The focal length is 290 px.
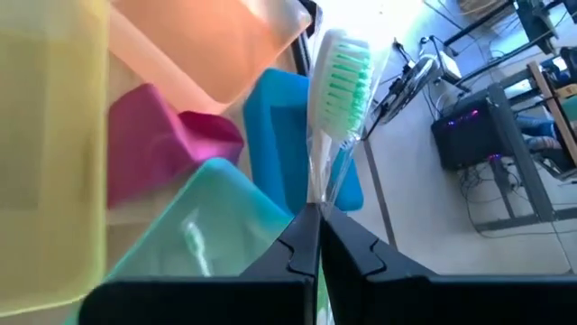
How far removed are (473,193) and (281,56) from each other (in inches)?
112.39

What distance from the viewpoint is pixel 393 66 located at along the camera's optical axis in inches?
102.57

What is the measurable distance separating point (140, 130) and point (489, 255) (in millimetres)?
3073

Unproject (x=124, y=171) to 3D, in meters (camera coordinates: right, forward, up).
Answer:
(-0.157, 0.269, -0.009)

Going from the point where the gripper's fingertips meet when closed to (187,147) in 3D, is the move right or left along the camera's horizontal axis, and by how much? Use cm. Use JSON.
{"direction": "left", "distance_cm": 10.8}

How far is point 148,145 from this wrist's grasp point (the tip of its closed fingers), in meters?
0.21

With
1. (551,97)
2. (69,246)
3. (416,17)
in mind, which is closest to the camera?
(69,246)

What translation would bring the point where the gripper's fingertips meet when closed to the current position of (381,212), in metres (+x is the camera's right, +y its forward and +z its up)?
(0.544, 1.755, -0.300)

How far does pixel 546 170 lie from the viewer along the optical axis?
93.75 inches

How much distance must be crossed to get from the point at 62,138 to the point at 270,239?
231 millimetres

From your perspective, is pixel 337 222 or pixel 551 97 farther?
pixel 551 97

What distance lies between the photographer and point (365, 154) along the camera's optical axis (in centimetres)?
196.4

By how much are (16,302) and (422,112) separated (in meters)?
2.93

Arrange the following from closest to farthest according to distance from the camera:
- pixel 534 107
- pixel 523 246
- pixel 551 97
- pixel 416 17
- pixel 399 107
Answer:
pixel 399 107
pixel 551 97
pixel 534 107
pixel 523 246
pixel 416 17

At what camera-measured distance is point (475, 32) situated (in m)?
3.42

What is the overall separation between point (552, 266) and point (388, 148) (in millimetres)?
2676

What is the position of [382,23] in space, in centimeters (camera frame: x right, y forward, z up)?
(4.2, 14.0, 6.7)

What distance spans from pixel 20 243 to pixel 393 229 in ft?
6.22

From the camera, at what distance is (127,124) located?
0.27 meters

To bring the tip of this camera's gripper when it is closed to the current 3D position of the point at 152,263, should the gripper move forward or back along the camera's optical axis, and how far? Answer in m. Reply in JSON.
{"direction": "forward", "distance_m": 0.162}

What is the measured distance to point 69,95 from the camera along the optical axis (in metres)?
0.28

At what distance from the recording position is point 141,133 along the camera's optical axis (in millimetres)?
267

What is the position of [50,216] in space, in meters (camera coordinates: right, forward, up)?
(-0.206, 0.243, -0.045)

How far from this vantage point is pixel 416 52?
3.00 metres

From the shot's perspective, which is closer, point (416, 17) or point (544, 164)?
point (544, 164)

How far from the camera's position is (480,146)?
7.938 feet

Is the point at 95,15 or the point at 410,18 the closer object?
the point at 95,15
